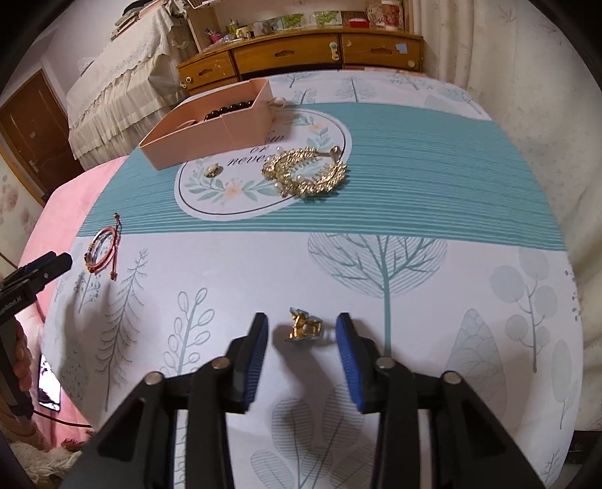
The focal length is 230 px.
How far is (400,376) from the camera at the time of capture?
0.068 metres

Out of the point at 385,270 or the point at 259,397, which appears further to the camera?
the point at 385,270

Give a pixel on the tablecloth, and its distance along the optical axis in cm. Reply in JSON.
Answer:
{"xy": [414, 293], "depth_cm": 13.0}

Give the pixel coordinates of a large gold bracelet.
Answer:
(306,173)

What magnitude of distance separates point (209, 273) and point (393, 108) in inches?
11.78

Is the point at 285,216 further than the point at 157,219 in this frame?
No

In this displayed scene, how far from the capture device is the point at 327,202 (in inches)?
6.89

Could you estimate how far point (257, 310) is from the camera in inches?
5.57

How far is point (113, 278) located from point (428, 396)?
0.269 m

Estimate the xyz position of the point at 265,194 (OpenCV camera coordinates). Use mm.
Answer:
(-31, -55, 191)

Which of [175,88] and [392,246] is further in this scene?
[175,88]

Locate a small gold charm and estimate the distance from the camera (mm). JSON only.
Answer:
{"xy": [304, 326], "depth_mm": 118}

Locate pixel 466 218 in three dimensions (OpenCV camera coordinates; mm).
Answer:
(132, -32, 148)

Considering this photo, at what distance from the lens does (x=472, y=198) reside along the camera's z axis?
15.7 cm

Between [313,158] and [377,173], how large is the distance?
0.062 meters

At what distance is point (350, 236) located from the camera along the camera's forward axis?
15.7cm

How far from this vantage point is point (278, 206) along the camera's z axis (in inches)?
7.12

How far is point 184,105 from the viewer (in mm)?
279

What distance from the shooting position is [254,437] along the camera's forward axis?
0.102 metres

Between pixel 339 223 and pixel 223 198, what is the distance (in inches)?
4.30
